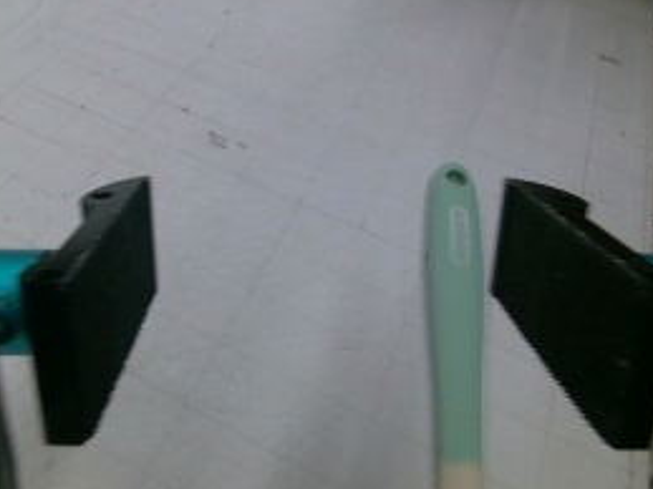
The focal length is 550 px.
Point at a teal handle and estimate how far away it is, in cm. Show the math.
Pixel: (452, 258)
Opposite edges: (429, 327), (482, 327)
Apparent size = 482 − 429 = 53 px
Real size ≈ 1.7 cm
Distance from the camera = focal length × real size ÷ apparent size = 550 × 1.7 ÷ 53 = 17.6 cm
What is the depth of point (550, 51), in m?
0.267
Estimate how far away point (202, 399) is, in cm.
15.5
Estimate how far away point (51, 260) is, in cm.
7.2
